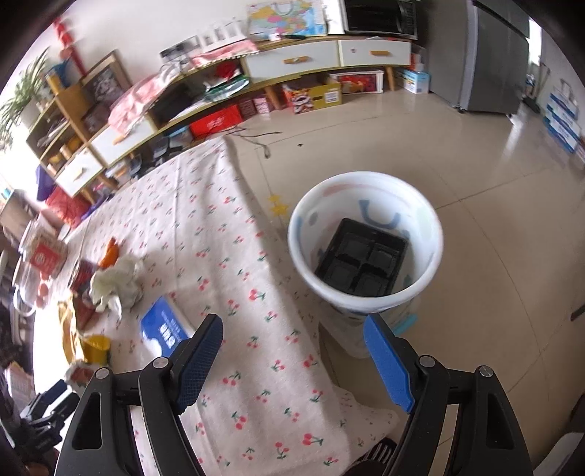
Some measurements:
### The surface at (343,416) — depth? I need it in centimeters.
Approximately 16 cm.

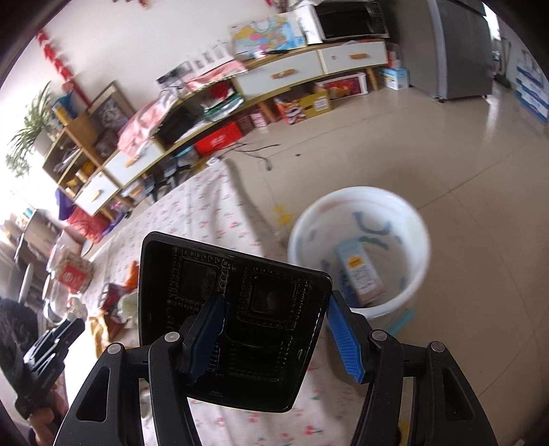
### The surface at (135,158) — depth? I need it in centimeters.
Approximately 94 cm.

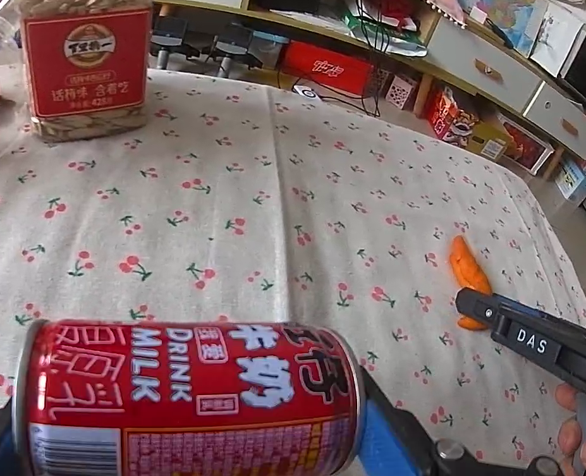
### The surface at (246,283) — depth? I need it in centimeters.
Approximately 21 cm.

